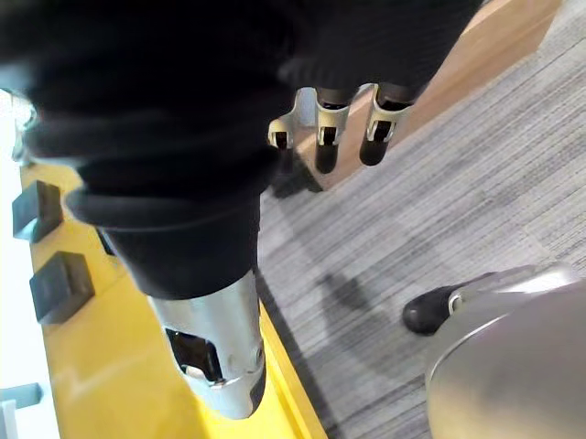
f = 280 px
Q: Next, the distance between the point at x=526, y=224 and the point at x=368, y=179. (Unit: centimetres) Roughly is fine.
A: 30 centimetres
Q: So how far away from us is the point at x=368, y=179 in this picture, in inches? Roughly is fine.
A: 25 inches
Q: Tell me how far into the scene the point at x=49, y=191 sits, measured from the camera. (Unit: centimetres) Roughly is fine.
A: 67 centimetres
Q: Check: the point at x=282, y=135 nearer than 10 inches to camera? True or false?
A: true
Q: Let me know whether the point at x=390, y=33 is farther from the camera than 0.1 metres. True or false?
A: false
